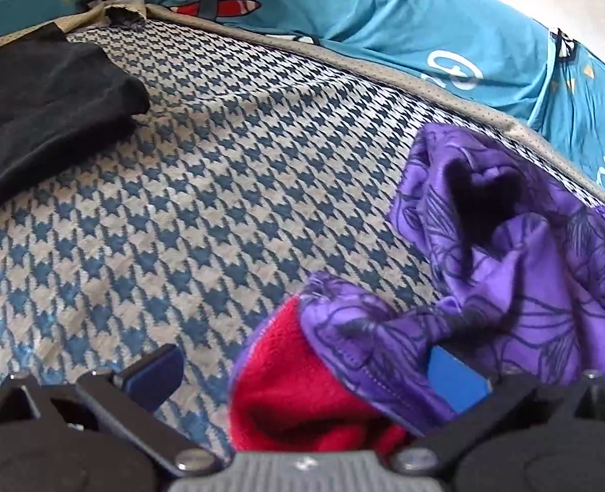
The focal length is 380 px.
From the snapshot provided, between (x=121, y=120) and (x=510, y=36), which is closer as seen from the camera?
(x=121, y=120)

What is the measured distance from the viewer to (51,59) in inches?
10.30

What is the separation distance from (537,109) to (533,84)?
35 mm

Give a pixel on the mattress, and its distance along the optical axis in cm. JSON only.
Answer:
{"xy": [176, 224], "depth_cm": 23.0}

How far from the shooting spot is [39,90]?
24.1 cm

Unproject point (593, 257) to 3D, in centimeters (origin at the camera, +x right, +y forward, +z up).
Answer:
(23.0, 23.3, -0.7)

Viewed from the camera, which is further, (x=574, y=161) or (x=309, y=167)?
(x=574, y=161)

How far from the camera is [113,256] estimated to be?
0.660 feet

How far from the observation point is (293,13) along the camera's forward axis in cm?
46.4

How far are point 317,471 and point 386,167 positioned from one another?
0.300 m

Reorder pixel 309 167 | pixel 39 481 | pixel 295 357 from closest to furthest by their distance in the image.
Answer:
pixel 39 481 < pixel 295 357 < pixel 309 167

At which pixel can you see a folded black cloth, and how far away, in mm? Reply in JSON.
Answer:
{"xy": [19, 113], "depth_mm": 226}

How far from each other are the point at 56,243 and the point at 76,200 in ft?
0.126

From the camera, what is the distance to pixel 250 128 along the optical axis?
32.0 centimetres

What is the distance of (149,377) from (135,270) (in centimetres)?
11.1

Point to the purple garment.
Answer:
(550, 275)

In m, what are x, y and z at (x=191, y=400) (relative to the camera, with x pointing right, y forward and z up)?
(-0.052, 0.162, -0.072)

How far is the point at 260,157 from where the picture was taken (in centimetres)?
29.6

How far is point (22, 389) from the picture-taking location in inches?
2.77

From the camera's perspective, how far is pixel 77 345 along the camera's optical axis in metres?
0.163
